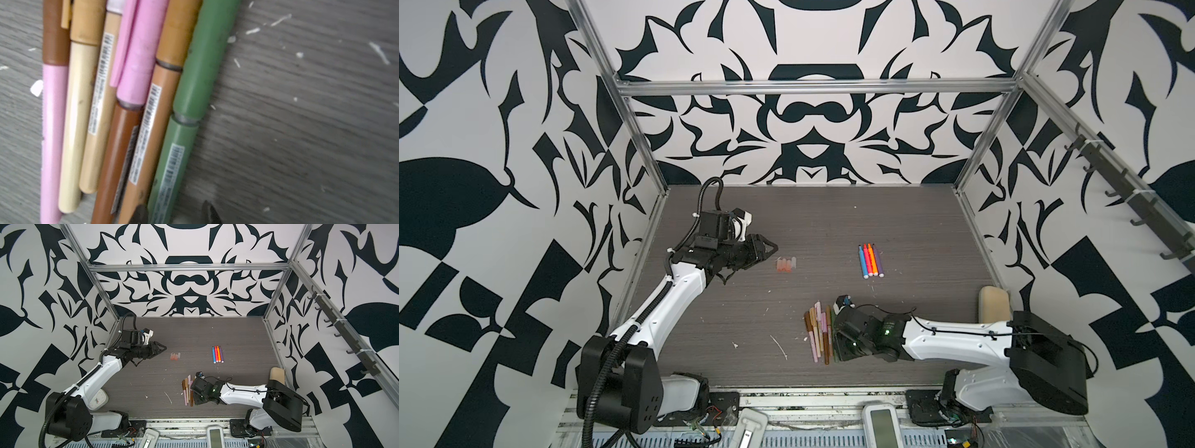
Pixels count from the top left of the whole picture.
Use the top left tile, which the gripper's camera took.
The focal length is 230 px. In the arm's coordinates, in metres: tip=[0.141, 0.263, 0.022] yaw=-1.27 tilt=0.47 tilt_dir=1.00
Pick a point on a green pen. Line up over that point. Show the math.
Green pen: at (204, 35)
Going straight down, the gripper lands at: (178, 207)
Offset right in the picture ≈ 0.012 m
Offset up in the picture ≈ 0.068 m
Picture right, in the arm's axes = (cos(yaw), sin(yaw)) = (cos(-1.27), sin(-1.27)) = (0.296, -0.955)
Picture up, in the arm's axes = (-sin(yaw), cos(yaw)) = (0.955, 0.296)
Move = offset right · picture right + offset up · picture up = 0.012 · (0.296, -0.955) + 0.068 · (0.955, 0.296) = (0.068, 0.009) m
Goal = tip + move = (0.141, 0.263) + (0.068, 0.009) = (0.209, 0.272) m
Distance to move = √(0.068² + 0.009²) = 0.069 m
Lined up before the move (within 0.02 m)? 0.069 ≥ 0.02, so no
